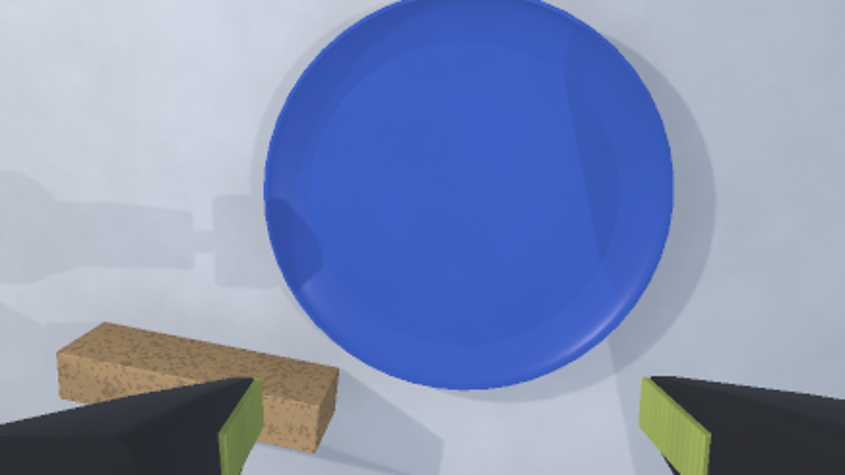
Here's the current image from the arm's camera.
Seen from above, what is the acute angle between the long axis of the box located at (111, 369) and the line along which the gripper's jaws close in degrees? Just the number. 8
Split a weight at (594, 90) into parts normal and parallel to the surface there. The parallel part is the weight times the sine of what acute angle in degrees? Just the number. 21
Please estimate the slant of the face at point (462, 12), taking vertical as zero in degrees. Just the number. 61
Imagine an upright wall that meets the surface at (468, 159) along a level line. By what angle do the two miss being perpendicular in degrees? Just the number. 0
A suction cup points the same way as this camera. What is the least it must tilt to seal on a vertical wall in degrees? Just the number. 74
